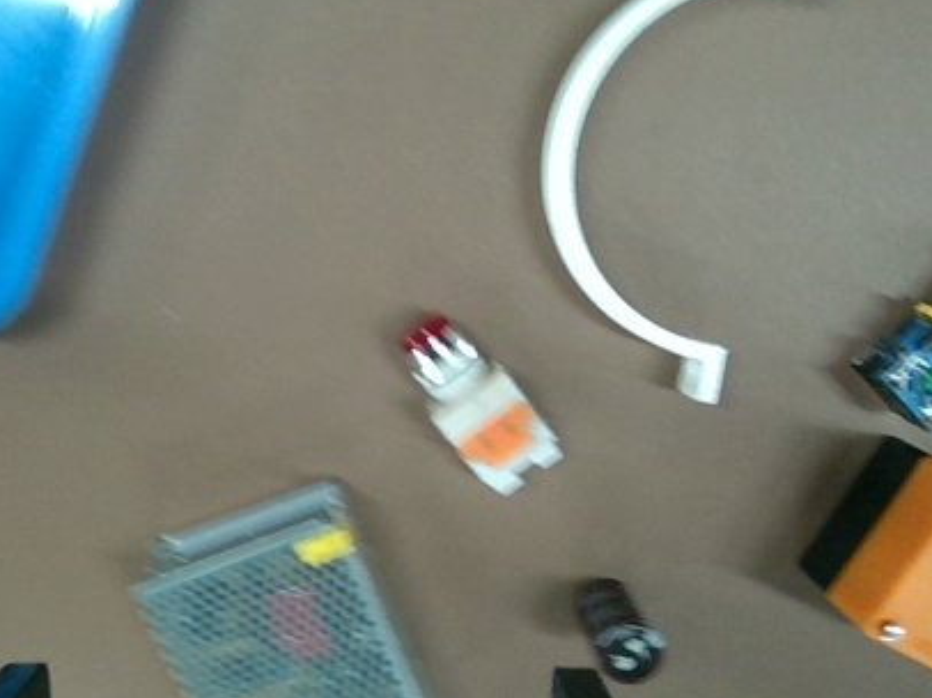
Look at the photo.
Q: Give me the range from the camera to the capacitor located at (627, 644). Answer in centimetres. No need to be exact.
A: ~38 centimetres
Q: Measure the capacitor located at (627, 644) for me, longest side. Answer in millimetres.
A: ~49 millimetres
